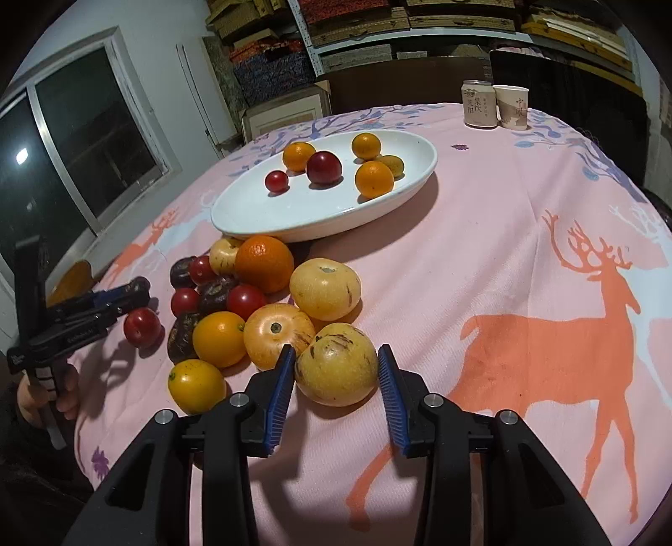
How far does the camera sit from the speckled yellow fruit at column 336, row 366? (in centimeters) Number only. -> 10.5
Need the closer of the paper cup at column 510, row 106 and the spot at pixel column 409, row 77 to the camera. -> paper cup at column 510, row 106
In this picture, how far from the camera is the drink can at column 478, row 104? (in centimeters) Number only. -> 31.7
